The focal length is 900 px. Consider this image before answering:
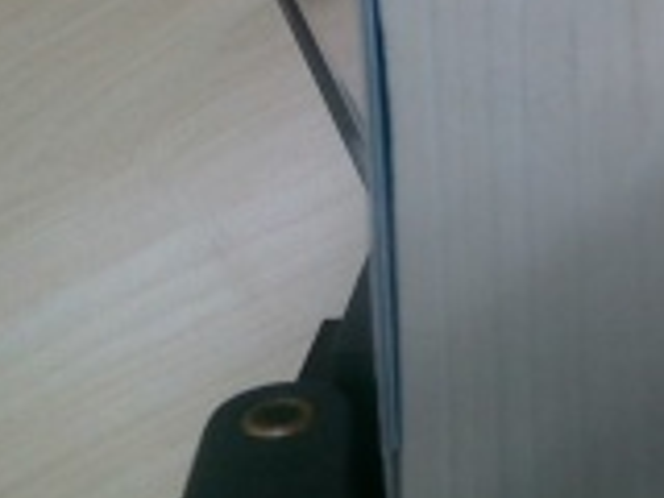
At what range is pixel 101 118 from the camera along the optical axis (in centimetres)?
31.7

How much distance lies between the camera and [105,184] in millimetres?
316

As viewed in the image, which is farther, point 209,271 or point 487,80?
point 209,271

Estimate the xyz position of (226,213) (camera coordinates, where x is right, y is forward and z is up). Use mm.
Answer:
(-33, 308, 12)

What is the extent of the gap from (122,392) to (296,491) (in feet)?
0.83

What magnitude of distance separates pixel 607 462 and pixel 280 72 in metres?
0.25

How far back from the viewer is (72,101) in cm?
31.9

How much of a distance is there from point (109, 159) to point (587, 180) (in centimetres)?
27.0

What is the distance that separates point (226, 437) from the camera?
0.255 feet

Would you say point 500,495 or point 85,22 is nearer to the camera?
point 500,495

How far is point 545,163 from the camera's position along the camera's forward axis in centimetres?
6.2

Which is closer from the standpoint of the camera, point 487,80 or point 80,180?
point 487,80

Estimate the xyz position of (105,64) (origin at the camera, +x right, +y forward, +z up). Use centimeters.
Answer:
(-7.3, 31.7, 6.2)

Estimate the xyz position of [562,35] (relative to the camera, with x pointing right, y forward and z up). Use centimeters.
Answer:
(1.6, 6.0, 1.5)

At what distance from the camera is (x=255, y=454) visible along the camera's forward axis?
75mm

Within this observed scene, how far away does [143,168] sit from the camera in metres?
0.31

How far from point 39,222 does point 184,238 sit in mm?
48

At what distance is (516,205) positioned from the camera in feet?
0.21

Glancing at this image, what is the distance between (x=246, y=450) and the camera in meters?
0.08

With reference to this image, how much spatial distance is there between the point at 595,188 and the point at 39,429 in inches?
11.24

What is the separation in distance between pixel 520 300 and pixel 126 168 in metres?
0.26
